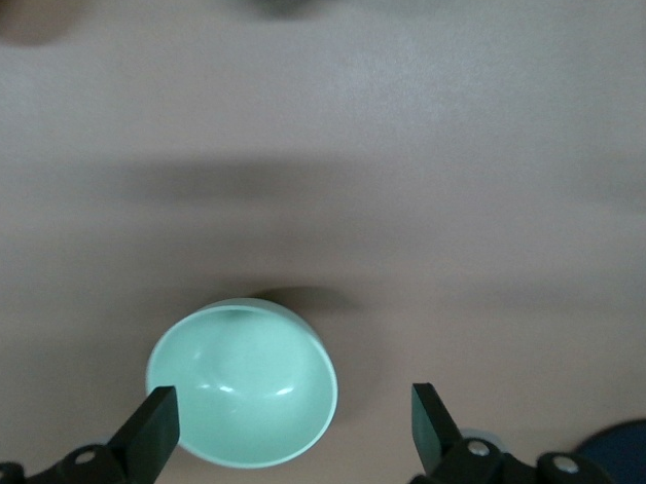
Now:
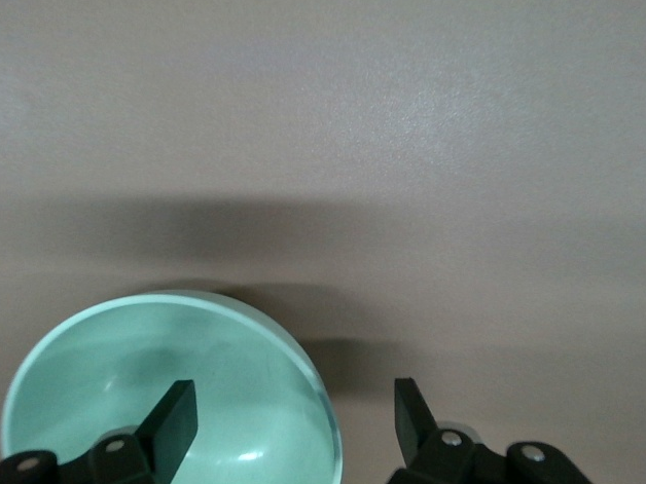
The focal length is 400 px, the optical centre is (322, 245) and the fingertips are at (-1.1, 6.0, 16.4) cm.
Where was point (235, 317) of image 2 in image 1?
[267, 313]
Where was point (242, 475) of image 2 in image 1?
[278, 404]
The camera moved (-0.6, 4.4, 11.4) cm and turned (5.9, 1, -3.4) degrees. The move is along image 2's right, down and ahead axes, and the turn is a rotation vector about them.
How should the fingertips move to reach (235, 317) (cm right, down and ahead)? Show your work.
In image 1: (267, 313)
Lens distortion: small
Corrected for the turn = (267, 313) rotated by (-5.9, -1, 3.4) degrees = (253, 353)
Disparity in y = 353 - 317 = 36 px
Pixels from centre = 353 - 245 = 108 px
Depth = (focal length × move down - pixels from centre × move ahead) / disparity = (400 × 4.4 - 108 × 11.4) / 36 = (1760 - 1231.2) / 36 = 528.8 / 36 = 14.7 cm
Right of the camera = (x - centre x) × depth / focal length = (235 - 322) × 14.7 / 400 = -3.2 cm
Down from the camera = (y - centre y) × depth / focal length = (317 - 245) × 14.7 / 400 = 2.6 cm
From the fingertips = (right, down, depth) - fingertips = (-3.2, 2.6, 14.7) - (-1.1, 6.0, 16.4) = (-2.1, -3.4, -1.7) cm
Between the fingers? no
